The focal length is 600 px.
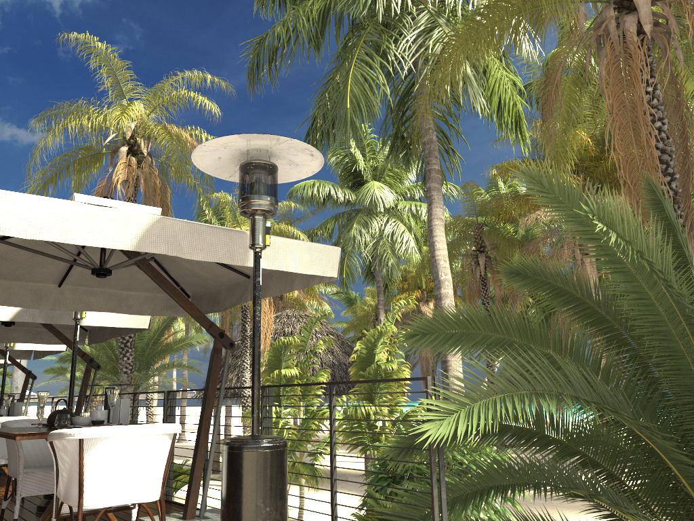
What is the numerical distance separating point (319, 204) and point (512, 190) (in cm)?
1363

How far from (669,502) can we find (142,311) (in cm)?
453

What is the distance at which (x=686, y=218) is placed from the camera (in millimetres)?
7144

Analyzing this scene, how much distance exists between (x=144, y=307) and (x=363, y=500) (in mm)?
6060

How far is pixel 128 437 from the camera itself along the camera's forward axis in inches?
117

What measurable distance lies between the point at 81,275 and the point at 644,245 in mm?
4257

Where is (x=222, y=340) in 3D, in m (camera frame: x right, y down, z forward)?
(-0.96, 0.70, 4.64)

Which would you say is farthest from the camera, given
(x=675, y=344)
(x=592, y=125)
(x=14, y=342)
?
(x=592, y=125)

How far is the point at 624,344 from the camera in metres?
4.77

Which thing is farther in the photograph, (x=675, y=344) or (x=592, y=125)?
(x=592, y=125)

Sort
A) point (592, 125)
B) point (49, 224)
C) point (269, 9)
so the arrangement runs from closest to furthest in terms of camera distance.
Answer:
point (49, 224) < point (269, 9) < point (592, 125)

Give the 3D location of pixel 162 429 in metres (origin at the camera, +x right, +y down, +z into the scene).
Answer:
(-0.94, 0.92, 3.07)

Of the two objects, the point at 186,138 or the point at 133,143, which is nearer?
the point at 186,138

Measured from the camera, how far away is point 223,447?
2795 millimetres

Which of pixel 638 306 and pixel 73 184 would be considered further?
pixel 73 184

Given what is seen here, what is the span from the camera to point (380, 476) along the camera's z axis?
9216 mm

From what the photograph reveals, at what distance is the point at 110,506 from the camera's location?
2933 mm

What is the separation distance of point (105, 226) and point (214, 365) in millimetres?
1788

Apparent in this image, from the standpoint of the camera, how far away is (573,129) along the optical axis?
9.64 m

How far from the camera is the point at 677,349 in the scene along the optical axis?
417 cm

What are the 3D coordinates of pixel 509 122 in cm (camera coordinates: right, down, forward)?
(372, -289, 1372)

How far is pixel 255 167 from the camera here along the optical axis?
3093mm

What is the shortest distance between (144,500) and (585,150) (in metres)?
17.4
